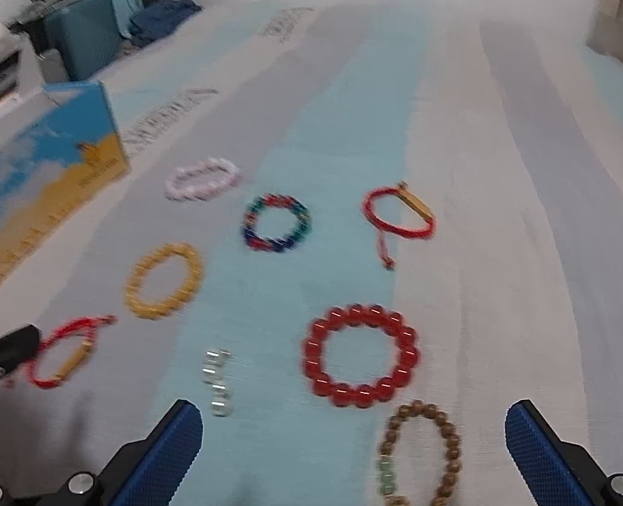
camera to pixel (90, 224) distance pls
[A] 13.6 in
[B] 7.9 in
A
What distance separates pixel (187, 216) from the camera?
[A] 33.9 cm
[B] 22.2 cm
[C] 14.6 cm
A
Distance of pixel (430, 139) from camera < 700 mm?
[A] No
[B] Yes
B
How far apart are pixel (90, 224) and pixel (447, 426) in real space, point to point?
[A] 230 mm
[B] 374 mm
B
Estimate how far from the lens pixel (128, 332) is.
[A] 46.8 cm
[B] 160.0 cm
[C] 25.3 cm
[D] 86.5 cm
C
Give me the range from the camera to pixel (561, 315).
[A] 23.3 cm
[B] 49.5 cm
A
